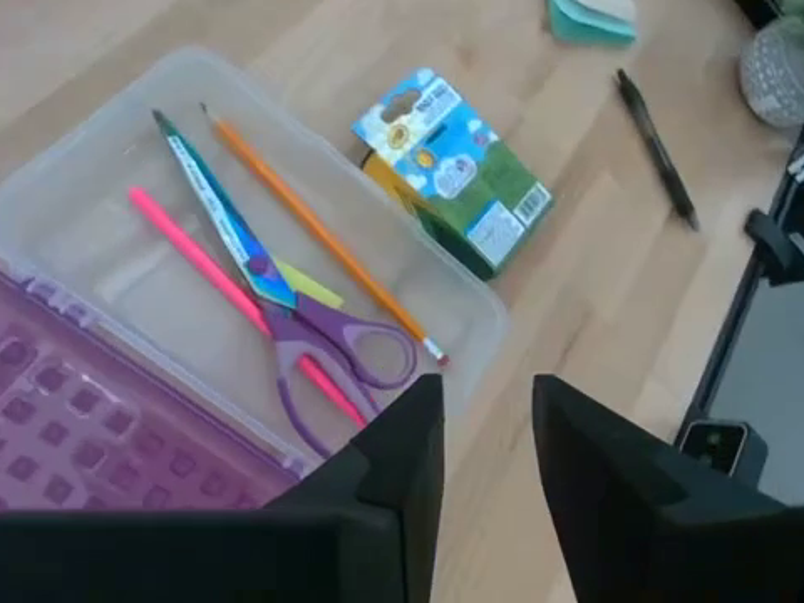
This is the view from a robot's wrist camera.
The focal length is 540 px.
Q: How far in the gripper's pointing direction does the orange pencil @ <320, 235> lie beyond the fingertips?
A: 192 mm
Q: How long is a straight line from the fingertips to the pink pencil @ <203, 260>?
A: 204 mm
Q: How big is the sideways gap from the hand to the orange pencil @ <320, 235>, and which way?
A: left 76 mm
